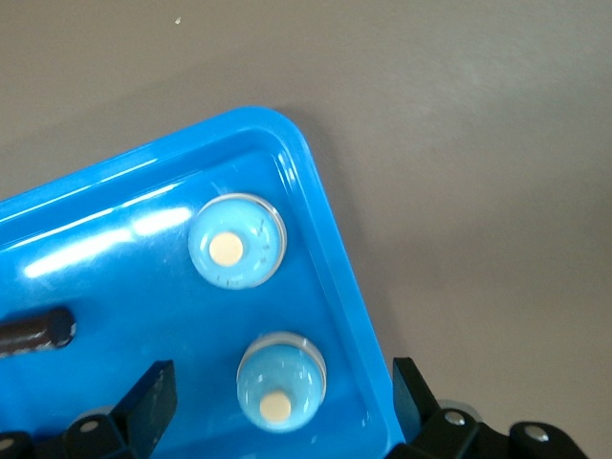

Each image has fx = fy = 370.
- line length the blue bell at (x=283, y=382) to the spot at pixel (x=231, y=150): 153 mm.
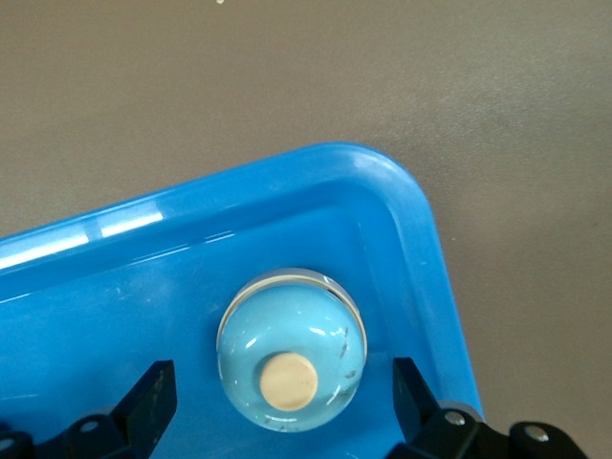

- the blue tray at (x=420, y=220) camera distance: 132 mm.
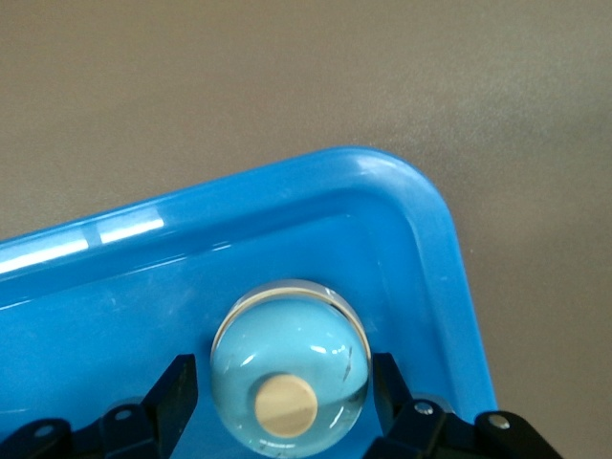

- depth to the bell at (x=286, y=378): 118 mm.
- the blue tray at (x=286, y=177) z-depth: 121 mm.
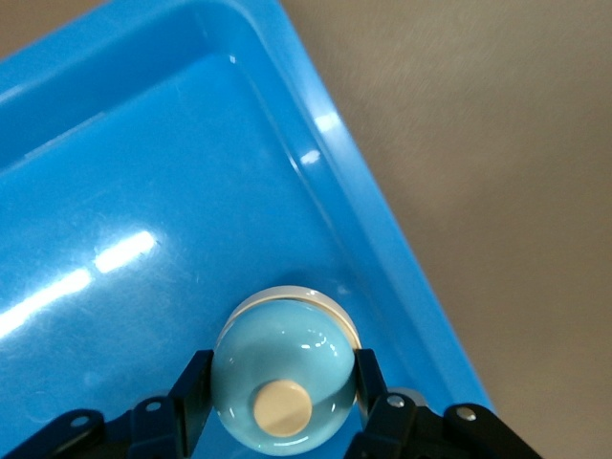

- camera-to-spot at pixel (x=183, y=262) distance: 181 mm.
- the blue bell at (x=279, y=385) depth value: 123 mm.
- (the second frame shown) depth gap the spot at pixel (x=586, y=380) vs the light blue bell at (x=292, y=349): 41 mm.
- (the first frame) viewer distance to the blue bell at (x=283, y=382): 237 mm.
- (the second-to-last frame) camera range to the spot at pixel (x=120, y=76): 151 mm.
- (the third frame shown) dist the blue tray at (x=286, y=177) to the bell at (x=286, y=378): 65 mm.
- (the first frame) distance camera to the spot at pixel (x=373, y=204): 253 mm.
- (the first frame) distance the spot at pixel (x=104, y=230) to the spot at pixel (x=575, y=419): 367 mm.
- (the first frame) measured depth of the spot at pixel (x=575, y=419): 267 mm.
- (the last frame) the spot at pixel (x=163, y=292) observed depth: 182 mm.
